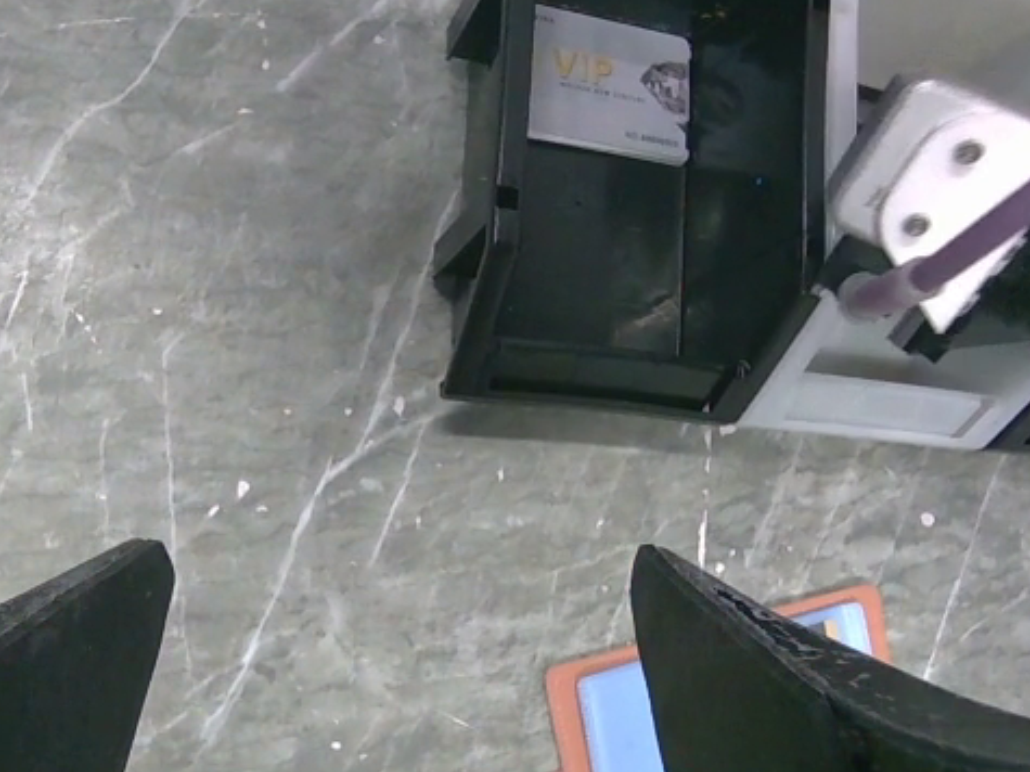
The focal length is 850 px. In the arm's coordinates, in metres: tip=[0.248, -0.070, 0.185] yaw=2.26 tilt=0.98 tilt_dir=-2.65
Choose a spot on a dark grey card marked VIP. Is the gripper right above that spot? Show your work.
Dark grey card marked VIP: pixel (608, 83)
Spot straight below the gripper: (314, 549)
Error right in the picture ≈ 0.119 m
Error up in the picture ≈ 0.193 m
Picture right, in the arm's axes = (cos(yaw), sin(yaw)) = (cos(2.26), sin(2.26)) = (-0.636, 0.772)
Picture up, in the arm's axes = (-sin(yaw), cos(yaw)) = (-0.772, -0.636)
Move = error right × picture right + error up × picture up = 0.119 × (-0.636, 0.772) + 0.193 × (-0.772, -0.636) = (-0.225, -0.031) m
Goal = tip + move = (0.248, -0.070) + (-0.225, -0.031) = (0.023, -0.101) m
Distance to move = √((-0.225)² + (-0.031)²) = 0.227 m
Lined up (within 0.02 m)? 0.227 ≥ 0.02, so no
